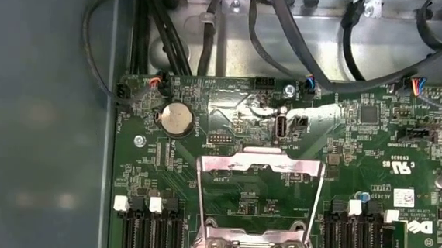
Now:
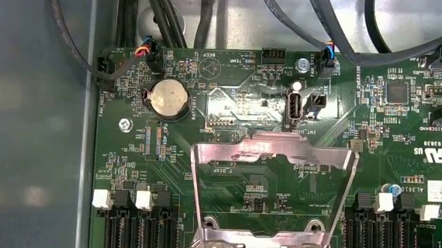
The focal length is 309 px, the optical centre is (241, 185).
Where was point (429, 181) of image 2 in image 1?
[395, 189]
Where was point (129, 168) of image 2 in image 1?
[143, 177]
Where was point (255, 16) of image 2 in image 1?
[249, 47]
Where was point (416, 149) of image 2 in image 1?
[384, 162]
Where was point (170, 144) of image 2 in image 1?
[177, 157]
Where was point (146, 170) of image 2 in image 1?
[157, 178]
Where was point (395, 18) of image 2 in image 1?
[369, 48]
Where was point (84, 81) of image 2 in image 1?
[105, 105]
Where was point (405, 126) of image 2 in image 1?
[375, 143]
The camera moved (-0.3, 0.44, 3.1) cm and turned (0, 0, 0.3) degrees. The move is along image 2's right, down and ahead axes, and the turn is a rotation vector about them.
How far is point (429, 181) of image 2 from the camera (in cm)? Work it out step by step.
Same point in image 1: (395, 189)
Lens distortion: small
Without the rotation = (395, 189) rotated by (0, 0, -0.3) degrees = (395, 188)
Parallax in x = 395 - 429 = -34 px
Pixels from centre = 395 - 241 = 154 px
Depth = (focal length × move right - pixels from centre × move ahead) / parallax = (309 × (-0.3) - 154 × 3.1) / (-34) = (-92.7 - 477.4) / (-34) = -570.1 / (-34) = 16.8 cm
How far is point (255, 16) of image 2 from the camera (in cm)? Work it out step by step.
Same point in image 1: (249, 47)
Lens distortion: small
Without the rotation = (249, 47) rotated by (0, 0, -0.3) degrees = (248, 47)
Parallax in y = 47 - 16 = 31 px
Pixels from centre = 47 - 185 = -138 px
Depth = (focal length × move down - pixels from centre × move ahead) / parallax = (309 × 0.44 - (-138) × 3.1) / 31 = (135.96 - (-427.8)) / 31 = 563.76 / 31 = 18.2 cm
